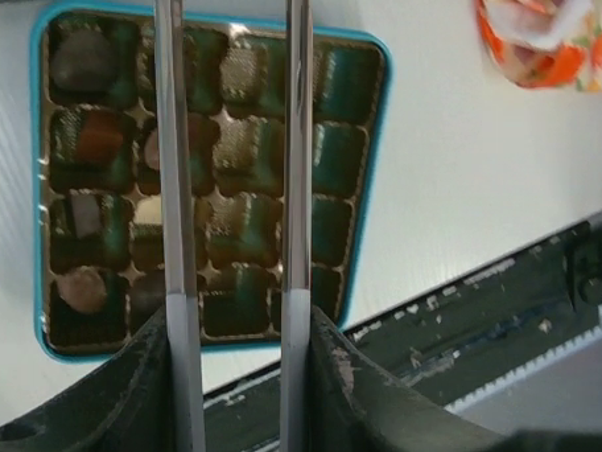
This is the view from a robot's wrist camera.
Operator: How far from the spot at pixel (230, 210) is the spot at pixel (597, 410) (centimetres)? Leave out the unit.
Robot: 47.7
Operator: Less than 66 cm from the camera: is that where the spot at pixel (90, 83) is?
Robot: Yes
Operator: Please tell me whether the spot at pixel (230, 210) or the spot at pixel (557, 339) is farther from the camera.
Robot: spot at pixel (557, 339)
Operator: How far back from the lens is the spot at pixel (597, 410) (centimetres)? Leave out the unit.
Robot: 59.8
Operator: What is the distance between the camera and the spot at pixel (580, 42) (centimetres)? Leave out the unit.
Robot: 37.9
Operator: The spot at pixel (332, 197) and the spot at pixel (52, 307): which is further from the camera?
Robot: spot at pixel (332, 197)
